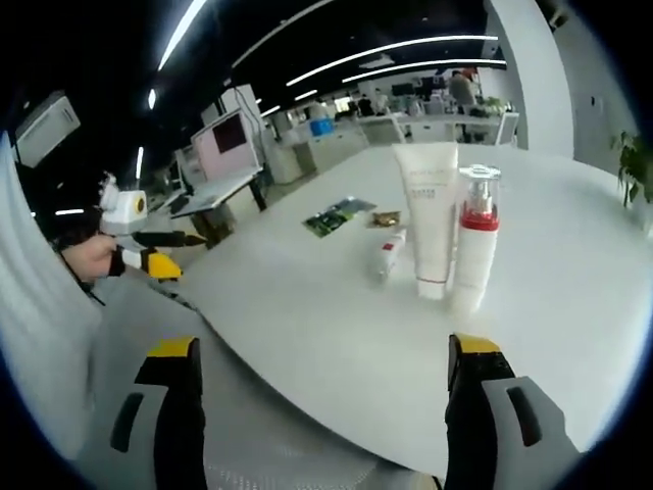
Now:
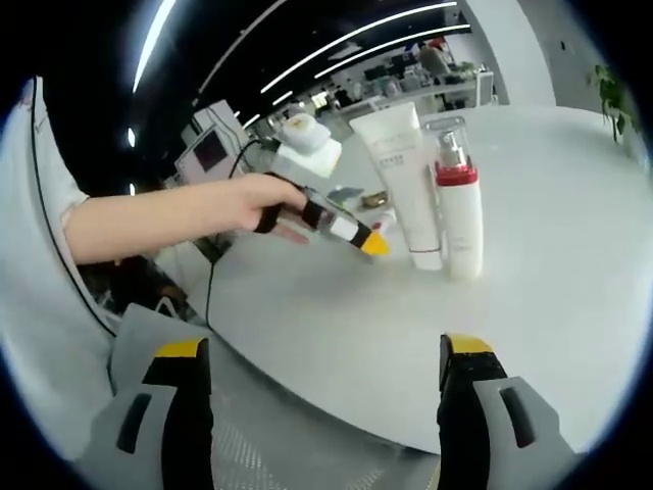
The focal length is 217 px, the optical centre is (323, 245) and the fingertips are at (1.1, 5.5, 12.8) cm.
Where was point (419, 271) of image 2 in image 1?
[421, 297]
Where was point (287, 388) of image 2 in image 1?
[271, 386]
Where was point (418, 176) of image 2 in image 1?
[444, 212]
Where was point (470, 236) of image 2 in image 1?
[478, 276]
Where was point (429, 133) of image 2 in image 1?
[465, 177]
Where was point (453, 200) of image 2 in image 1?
[471, 242]
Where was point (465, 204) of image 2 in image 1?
[481, 248]
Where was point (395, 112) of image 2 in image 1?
[436, 149]
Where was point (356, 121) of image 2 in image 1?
[398, 148]
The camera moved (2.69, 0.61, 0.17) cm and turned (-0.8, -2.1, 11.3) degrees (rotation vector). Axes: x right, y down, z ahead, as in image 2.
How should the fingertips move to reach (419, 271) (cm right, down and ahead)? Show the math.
Same point in image 1: (421, 297)
Lens distortion: too large to triangulate
Depth ≈ 25.0 cm
Right of the camera ≈ 12.0 cm
Down from the camera ≈ 3.2 cm
Offset = (right, down, depth) - fingertips = (12.0, 3.2, 25.0) - (1.1, 5.5, 12.8) = (10.9, -2.3, 12.2) cm
Between the fingers? no
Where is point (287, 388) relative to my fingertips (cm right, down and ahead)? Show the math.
Same point in image 1: (271, 386)
Lens distortion: too large to triangulate
Depth ≈ 20.8 cm
Right of the camera ≈ -4.2 cm
Down from the camera ≈ 16.5 cm
Offset = (right, down, depth) - fingertips = (-4.2, 16.5, 20.8) - (1.1, 5.5, 12.8) = (-5.3, 11.0, 8.0) cm
Between the fingers? no
